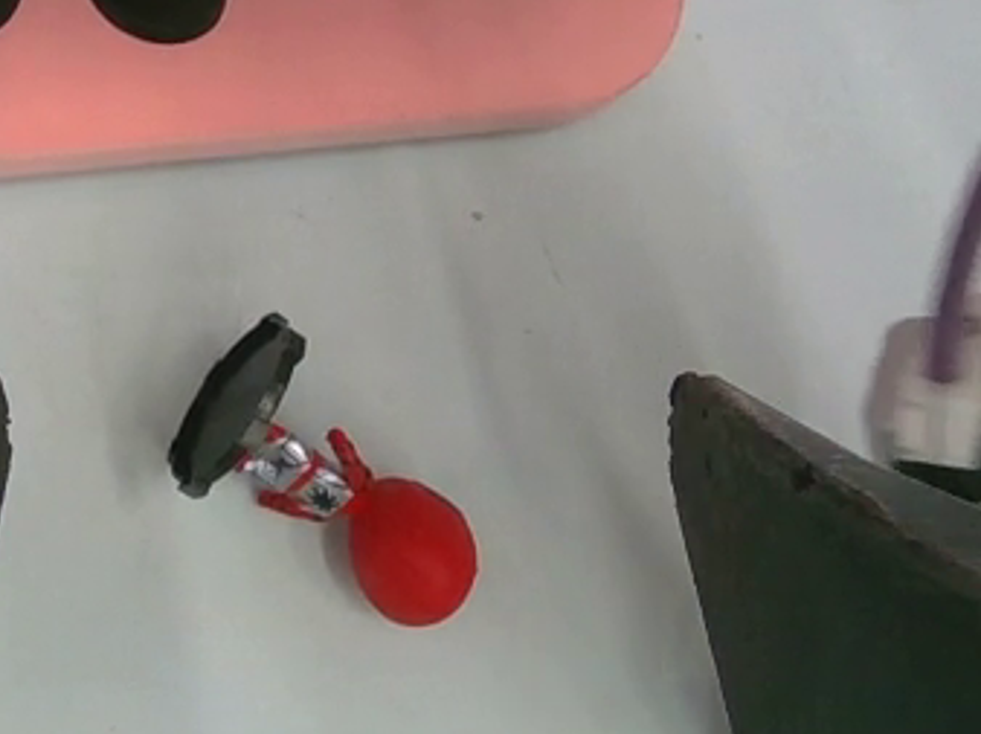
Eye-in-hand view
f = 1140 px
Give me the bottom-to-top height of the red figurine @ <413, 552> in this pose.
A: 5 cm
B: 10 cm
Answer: A
